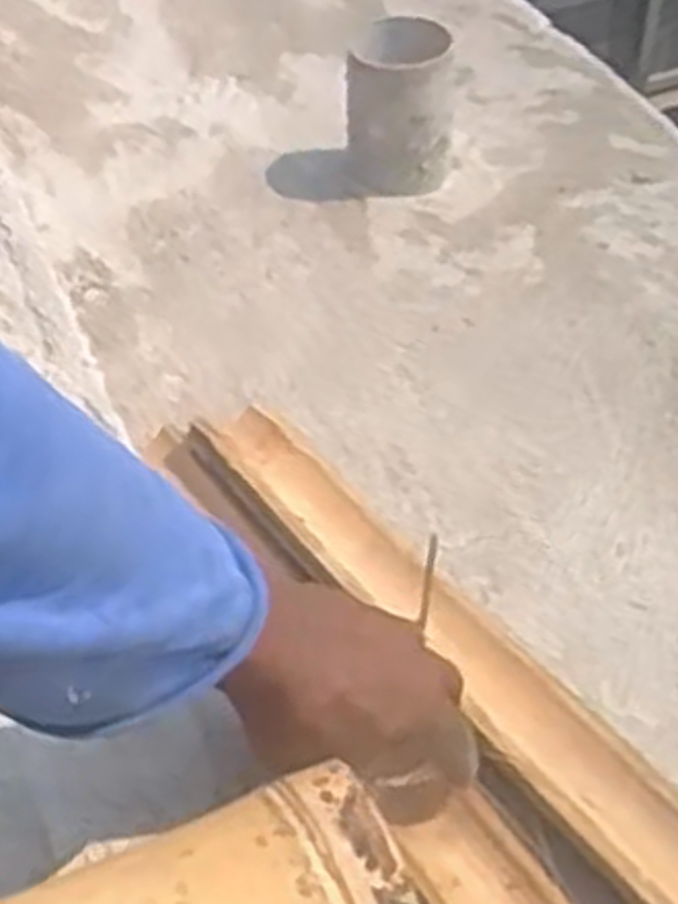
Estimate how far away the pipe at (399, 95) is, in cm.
97.7
